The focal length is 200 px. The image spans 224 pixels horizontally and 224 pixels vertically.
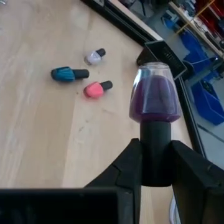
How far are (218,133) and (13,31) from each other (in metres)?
3.215

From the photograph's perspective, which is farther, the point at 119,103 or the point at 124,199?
the point at 119,103

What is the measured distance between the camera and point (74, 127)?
0.280 meters

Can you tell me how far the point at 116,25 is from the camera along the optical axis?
21.58 inches

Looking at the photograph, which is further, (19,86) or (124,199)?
(19,86)

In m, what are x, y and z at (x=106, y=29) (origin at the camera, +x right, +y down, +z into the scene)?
(-0.012, -0.207, 0.507)

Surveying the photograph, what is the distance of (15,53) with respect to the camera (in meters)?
0.287

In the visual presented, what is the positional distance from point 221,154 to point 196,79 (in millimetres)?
1156

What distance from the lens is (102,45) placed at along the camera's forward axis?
449 millimetres

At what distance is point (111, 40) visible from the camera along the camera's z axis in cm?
48.8

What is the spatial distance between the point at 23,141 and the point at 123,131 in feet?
0.522

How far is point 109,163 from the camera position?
283 millimetres

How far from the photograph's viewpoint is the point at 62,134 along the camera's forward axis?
26.3 centimetres

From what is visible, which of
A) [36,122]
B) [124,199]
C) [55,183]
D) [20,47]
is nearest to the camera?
[124,199]

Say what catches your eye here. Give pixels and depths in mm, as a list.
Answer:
- purple nail polish (153, 100): 97 mm

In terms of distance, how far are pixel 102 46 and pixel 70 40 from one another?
85 mm

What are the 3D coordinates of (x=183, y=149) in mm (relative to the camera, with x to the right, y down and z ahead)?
(32, 17, 87)

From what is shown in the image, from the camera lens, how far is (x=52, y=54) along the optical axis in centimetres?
33.2
